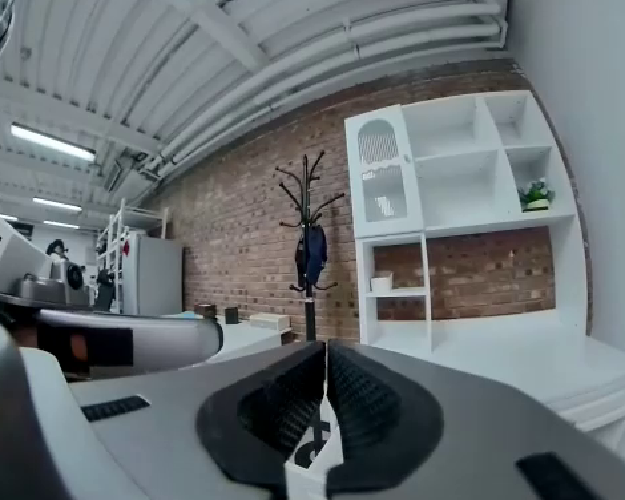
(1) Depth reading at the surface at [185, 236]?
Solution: 224.6 centimetres
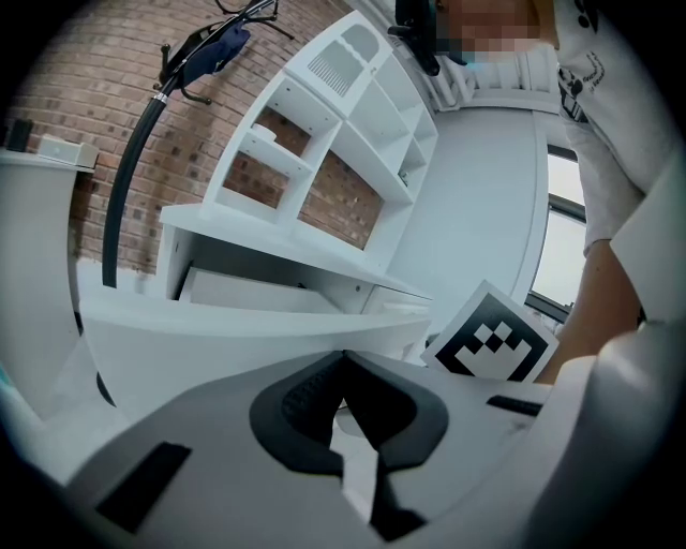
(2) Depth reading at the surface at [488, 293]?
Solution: 7.8 centimetres
